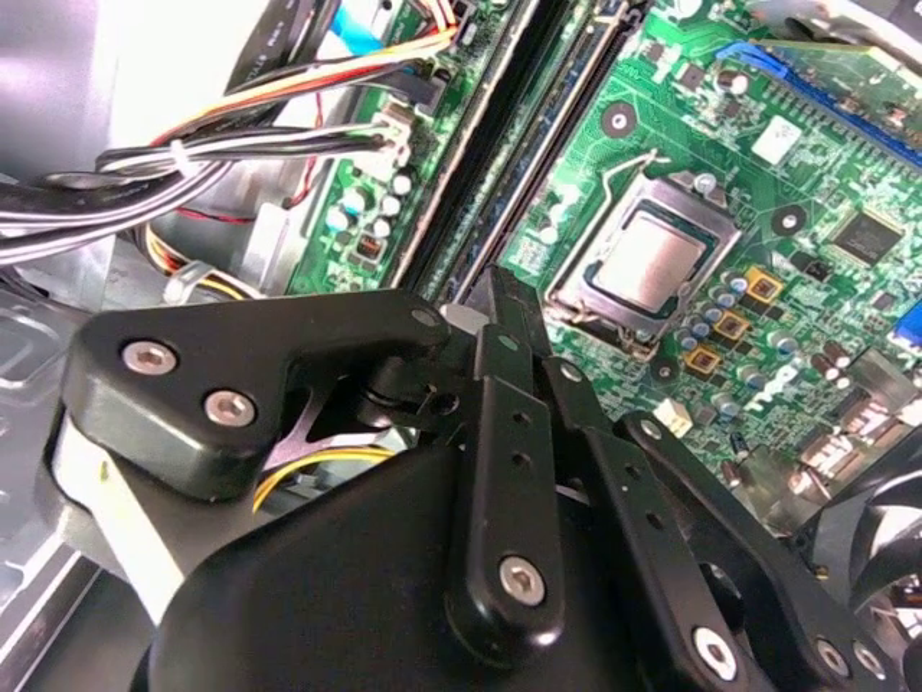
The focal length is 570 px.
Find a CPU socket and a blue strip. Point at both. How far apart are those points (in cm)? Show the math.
CPU socket: pixel (657, 241), depth ≈ 20.9 cm
Blue strip: pixel (741, 51), depth ≈ 16.9 cm
Gap in the image plane ≈ 5.1 cm
Depth gap = 20.9 - 16.9 = 4.0 cm
Total distance = √(gap in the image plane² + depth gap²) = √(5.1² + 4.0²) = 6.5 cm
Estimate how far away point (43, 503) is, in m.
0.083
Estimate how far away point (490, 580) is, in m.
0.063
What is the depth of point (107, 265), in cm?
18.1
